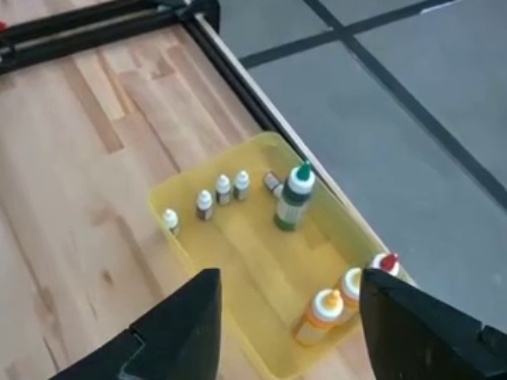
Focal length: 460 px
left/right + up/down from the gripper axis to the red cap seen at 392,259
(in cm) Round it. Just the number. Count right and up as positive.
12, -15
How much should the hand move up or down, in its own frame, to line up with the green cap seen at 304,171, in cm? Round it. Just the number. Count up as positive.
-8
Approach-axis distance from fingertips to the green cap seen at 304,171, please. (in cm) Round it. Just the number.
39
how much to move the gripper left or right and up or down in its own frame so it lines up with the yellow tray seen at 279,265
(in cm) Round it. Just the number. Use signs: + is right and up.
2, -20
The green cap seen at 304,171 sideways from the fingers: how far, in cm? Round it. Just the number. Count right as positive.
4
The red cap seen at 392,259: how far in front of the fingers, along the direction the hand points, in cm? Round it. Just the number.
32
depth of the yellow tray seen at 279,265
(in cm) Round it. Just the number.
55
